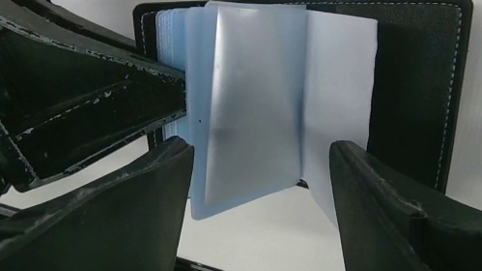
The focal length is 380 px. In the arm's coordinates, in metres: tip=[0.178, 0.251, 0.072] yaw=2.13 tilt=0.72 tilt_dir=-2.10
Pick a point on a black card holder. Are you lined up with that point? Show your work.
Black card holder: pixel (424, 30)
Going straight down, the gripper lands at: (287, 124)
Error right in the image ~ 0.056 m
Error up in the image ~ 0.044 m
Image right, in the arm's axes = (cos(yaw), sin(yaw)) = (cos(2.13), sin(2.13)) = (-0.531, 0.848)
Image up, in the arm's axes = (-sin(yaw), cos(yaw)) = (-0.848, -0.531)
Move = error right * image right + error up * image up = 0.056 * (-0.531, 0.848) + 0.044 * (-0.848, -0.531) = (-0.067, 0.024) m
Target = tip + move = (0.178, 0.251) + (-0.067, 0.024) = (0.111, 0.275) m
Distance to move = sqrt((-0.067)**2 + 0.024**2) = 0.071 m
Lined up (within 0.02 m)? 0.071 >= 0.02, so no
